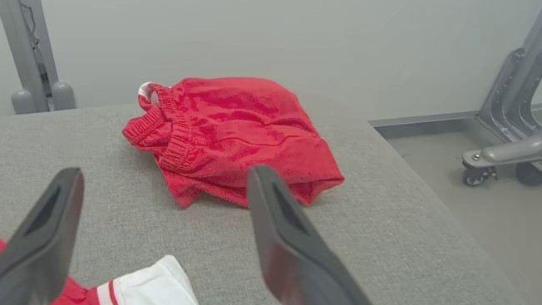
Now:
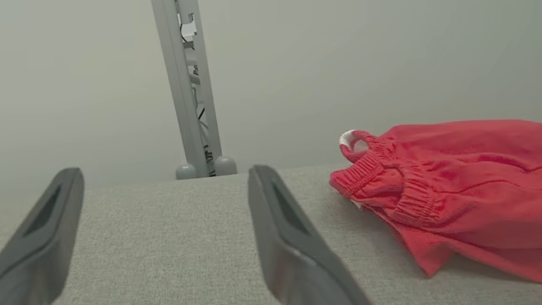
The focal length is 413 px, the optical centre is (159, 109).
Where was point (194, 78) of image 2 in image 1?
[24, 7]
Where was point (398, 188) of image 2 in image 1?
[167, 141]
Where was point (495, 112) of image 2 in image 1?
[287, 49]
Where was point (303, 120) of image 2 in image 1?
[133, 51]
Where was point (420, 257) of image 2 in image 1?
[177, 194]
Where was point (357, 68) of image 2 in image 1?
[181, 6]
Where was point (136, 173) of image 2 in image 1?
out of view
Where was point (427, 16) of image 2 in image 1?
out of view
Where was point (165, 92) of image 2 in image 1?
out of view
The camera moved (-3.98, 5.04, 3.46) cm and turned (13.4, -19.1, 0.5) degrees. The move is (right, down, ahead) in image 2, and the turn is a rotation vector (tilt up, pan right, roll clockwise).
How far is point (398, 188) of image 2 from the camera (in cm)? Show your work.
Same point in image 1: (167, 141)
Lens distortion: small
Corrected for the turn = (167, 141) rotated by (-13.4, 19.1, -0.5) degrees = (317, 248)
Parallax in x = 317 − 398 = -81 px
Pixels from centre = 317 − 159 = 158 px
Depth = (focal length × move right − pixels from centre × move ahead) ÷ parallax = (413 × (-3.98) − 158 × 3.46) ÷ (-81) = (-1643.74 − 546.68) ÷ (-81) = -2190.42 ÷ (-81) = 27.0 cm
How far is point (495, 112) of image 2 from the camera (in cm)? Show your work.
Same point in image 1: (287, 49)
Lens distortion: too large to triangulate
Estimated depth ≈ 63.7 cm
